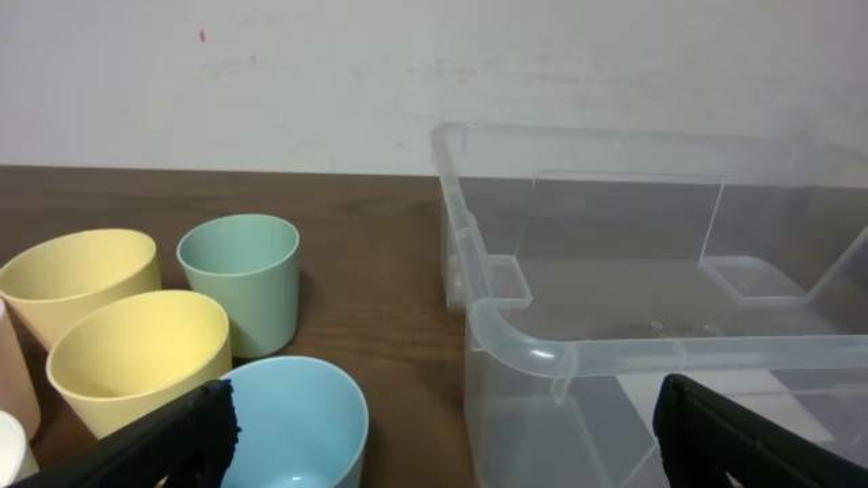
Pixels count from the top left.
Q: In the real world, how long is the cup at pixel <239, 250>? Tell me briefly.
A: 99 mm.
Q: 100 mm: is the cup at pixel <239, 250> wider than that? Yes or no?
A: no
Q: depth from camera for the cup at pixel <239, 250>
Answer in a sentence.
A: It's roughly 325 mm from the lens.
